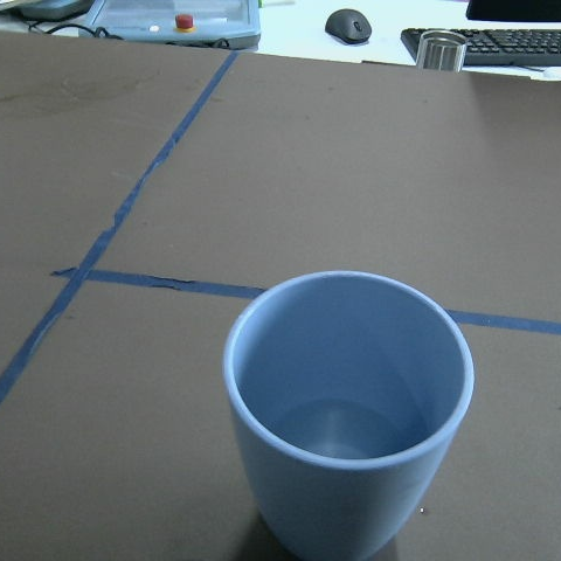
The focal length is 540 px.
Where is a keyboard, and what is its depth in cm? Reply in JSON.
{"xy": [492, 47], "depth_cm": 93.7}
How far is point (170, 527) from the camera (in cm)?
22.9
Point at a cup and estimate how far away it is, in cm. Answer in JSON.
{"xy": [443, 47], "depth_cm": 65.1}
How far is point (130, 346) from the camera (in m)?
0.302
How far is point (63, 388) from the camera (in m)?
0.280
